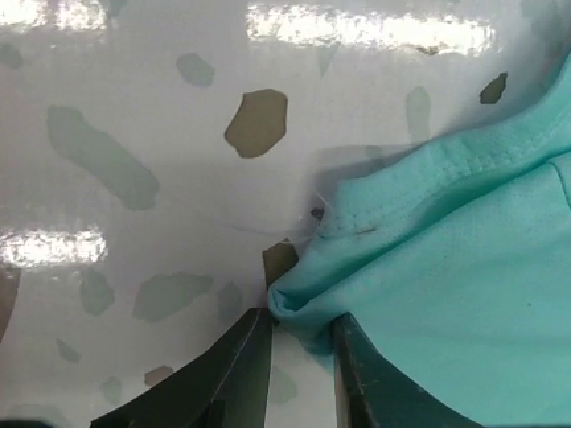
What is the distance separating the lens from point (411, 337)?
0.541 feet

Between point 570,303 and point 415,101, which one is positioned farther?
point 570,303

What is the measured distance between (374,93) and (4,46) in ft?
0.285

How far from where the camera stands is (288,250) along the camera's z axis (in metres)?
0.146

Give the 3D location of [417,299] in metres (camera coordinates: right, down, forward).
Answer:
(0.041, 0.027, 0.158)

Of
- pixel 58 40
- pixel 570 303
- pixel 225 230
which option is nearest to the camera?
pixel 58 40

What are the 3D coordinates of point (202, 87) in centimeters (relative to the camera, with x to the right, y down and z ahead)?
(-2.0, -3.1, 12.9)

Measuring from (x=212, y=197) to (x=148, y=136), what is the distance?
2.2 centimetres

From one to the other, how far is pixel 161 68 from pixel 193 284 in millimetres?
57

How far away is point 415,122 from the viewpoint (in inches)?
5.54

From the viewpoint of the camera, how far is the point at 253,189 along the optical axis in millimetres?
139

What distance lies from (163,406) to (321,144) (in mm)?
80

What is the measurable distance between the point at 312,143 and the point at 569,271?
102mm

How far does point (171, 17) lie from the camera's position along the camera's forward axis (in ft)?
0.403

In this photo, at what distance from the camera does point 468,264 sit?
6.18 inches

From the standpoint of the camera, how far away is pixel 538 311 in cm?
17.0

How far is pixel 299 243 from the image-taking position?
146 mm

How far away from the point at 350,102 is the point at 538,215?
0.072 metres

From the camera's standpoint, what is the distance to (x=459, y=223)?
15.0 cm

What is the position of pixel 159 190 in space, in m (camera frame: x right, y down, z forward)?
(-0.032, -0.006, 0.135)

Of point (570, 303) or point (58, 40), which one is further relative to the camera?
point (570, 303)

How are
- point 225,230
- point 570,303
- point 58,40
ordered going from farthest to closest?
point 570,303 → point 225,230 → point 58,40

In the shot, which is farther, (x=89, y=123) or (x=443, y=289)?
(x=443, y=289)
